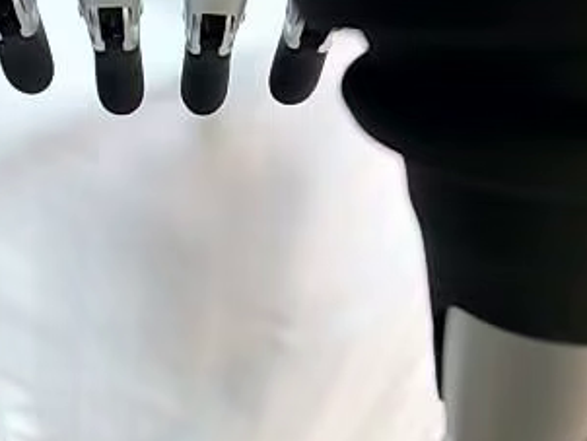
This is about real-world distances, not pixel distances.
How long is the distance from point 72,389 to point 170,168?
108mm

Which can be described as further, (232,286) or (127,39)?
(232,286)

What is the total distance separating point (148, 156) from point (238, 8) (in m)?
0.109

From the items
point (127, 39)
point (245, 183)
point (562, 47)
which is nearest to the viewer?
point (562, 47)

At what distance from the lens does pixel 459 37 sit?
55 millimetres

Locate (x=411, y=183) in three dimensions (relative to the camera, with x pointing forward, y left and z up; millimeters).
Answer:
(69, -13, 4)

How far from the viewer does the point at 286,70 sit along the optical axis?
0.550 ft

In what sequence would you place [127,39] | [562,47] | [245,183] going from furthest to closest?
[245,183] → [127,39] → [562,47]

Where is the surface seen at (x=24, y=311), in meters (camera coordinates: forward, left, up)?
(0.251, 0.117, -0.040)

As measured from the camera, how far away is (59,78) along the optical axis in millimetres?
241

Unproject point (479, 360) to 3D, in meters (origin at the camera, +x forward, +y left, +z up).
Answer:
(0.072, -0.020, -0.016)

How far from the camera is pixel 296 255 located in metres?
0.253

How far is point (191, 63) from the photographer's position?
0.168 meters

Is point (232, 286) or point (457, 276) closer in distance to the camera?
point (457, 276)

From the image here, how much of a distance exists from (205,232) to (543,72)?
0.204 meters

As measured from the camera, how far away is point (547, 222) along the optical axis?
0.059 m

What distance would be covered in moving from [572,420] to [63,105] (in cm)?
22.4

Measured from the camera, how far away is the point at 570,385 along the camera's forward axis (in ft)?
0.221

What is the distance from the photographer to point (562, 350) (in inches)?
2.58

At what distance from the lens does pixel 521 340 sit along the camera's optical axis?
67 millimetres

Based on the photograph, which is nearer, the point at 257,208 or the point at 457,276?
the point at 457,276

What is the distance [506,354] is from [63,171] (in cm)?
21.6

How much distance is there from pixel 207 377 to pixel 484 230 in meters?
0.215
